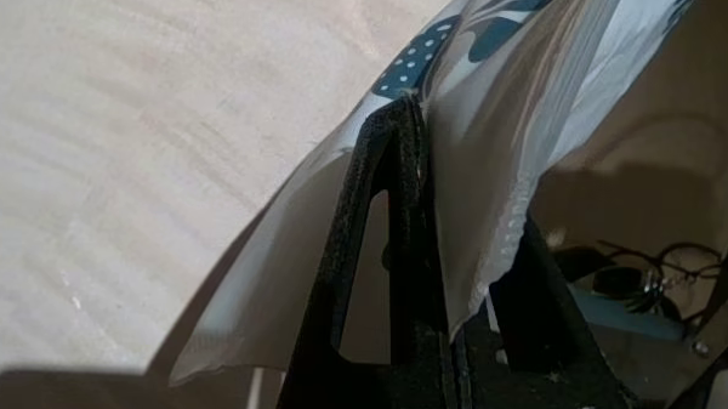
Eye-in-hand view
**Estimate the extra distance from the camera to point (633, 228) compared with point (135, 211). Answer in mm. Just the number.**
958

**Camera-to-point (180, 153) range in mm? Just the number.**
232

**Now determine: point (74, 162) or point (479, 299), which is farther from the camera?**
point (74, 162)

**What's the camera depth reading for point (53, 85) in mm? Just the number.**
223

